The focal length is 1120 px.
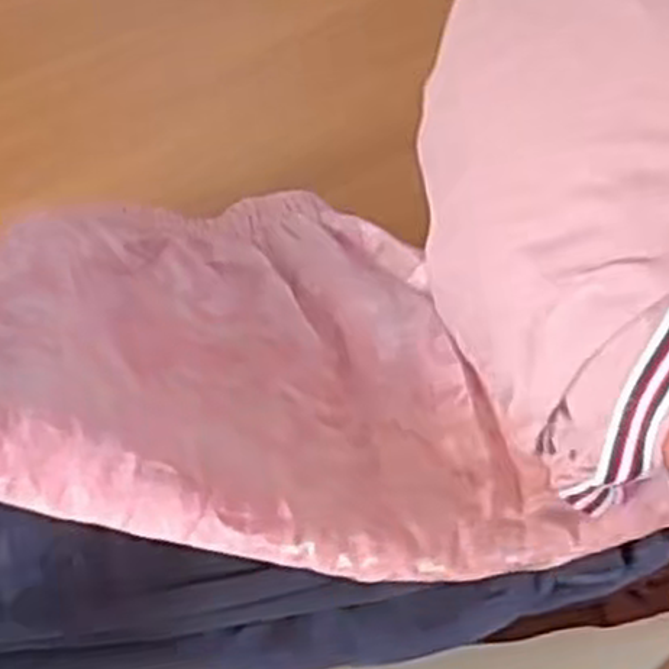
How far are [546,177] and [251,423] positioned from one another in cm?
13.6

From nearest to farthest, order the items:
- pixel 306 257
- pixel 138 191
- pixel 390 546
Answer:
pixel 390 546 < pixel 306 257 < pixel 138 191

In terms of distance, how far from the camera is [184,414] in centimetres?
38.4

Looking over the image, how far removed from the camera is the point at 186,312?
0.445 metres

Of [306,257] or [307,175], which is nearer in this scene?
[306,257]

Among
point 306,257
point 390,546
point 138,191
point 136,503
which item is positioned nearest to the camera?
point 136,503

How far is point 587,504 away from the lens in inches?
15.39

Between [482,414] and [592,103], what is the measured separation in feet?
0.447

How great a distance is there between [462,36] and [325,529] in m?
0.171

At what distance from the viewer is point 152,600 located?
40.1 cm

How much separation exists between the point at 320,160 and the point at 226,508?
0.968 ft

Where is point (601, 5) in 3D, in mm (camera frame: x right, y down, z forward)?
(80, -99, 339)

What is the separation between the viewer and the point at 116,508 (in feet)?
1.099

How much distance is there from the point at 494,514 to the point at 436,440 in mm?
42

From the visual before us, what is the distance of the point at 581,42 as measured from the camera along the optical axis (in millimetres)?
341

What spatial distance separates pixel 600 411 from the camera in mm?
348

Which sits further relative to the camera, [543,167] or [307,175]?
[307,175]

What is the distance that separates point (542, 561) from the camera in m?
0.386

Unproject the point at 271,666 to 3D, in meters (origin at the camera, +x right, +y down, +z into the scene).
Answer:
(-0.022, 0.115, 0.387)

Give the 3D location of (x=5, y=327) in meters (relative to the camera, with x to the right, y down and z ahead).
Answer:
(-0.105, -0.002, 0.359)

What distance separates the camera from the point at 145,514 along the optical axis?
0.340 metres

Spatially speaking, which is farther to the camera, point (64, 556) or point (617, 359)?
point (64, 556)

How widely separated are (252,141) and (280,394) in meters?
0.232
